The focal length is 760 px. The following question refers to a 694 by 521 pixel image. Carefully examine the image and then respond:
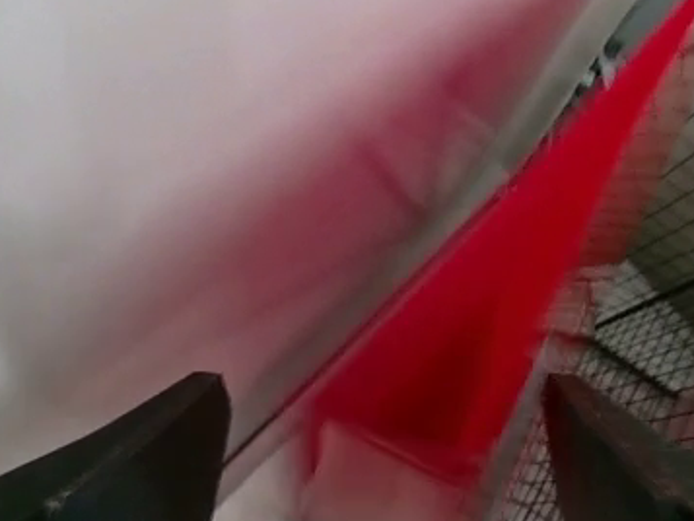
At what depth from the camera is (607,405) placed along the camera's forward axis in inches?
4.60

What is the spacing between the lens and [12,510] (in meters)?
0.083

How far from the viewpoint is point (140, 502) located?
104mm

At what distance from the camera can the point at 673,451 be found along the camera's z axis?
95 mm

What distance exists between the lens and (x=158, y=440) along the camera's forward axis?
0.363 feet

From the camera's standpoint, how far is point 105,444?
0.348 feet

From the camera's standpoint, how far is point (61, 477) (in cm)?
9.4
